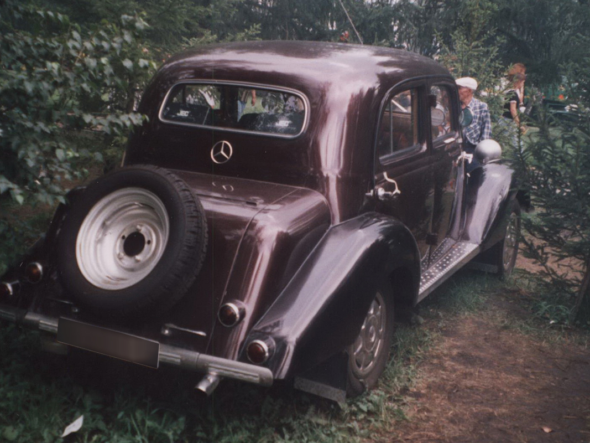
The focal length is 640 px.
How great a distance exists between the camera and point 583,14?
505 centimetres

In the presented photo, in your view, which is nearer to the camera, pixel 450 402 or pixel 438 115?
pixel 450 402

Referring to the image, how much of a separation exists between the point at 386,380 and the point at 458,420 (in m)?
0.52

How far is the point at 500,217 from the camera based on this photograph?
223 inches

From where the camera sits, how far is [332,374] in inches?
134

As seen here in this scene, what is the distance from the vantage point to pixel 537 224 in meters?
5.24

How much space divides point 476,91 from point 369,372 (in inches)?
248

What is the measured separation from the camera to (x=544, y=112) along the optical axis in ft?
16.4

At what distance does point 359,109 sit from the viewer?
3.81 metres

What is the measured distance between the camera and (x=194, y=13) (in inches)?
300

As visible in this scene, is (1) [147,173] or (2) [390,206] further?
(2) [390,206]

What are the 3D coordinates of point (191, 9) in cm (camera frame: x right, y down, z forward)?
(-118, -242, 735)

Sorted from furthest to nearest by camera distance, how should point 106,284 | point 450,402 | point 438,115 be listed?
point 438,115
point 450,402
point 106,284

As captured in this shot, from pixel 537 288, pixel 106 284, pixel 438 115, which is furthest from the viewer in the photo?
pixel 537 288

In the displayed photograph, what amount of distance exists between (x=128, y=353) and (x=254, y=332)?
0.62 meters

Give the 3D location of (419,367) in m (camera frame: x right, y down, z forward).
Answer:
(0.83, 0.98, 4.32)

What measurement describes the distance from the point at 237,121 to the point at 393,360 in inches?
73.7

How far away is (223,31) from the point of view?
15474 millimetres

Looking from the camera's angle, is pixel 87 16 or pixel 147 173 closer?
pixel 147 173

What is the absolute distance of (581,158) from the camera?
15.7ft

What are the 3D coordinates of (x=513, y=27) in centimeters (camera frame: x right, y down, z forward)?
(527, -468, 1563)

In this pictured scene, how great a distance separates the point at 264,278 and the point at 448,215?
2692 mm

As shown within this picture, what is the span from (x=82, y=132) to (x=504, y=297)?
4.19 metres
